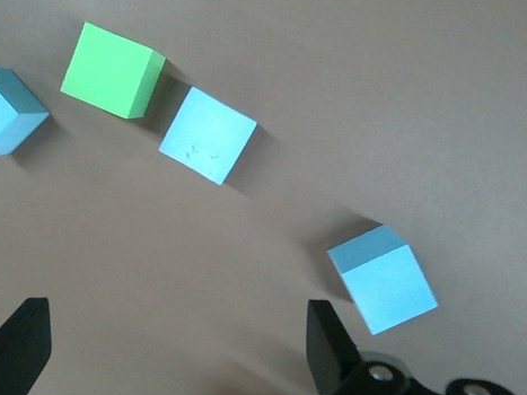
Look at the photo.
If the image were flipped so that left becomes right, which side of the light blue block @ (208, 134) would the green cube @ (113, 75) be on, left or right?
right
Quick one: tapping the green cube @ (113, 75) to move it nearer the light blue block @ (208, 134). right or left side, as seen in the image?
left
